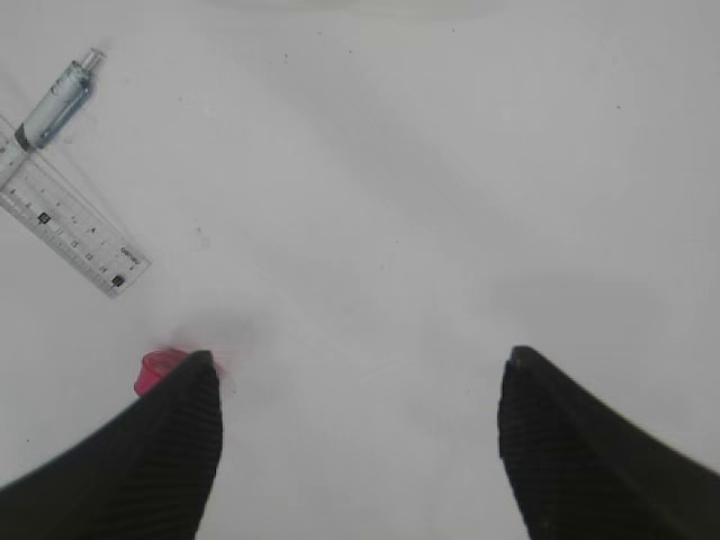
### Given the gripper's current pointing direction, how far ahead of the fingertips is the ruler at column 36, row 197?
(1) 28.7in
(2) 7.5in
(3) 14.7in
2

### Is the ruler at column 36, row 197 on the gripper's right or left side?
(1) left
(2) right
1

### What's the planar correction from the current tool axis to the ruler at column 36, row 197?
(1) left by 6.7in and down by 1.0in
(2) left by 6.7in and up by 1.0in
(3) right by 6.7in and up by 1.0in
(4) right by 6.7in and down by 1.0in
1

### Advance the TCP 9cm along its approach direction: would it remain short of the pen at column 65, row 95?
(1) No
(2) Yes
2

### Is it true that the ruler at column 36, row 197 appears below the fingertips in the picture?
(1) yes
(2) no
2

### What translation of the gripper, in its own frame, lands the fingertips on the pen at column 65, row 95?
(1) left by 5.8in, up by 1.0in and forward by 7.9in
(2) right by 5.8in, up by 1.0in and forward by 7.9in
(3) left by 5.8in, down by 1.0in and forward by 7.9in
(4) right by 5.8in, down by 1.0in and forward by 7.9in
1

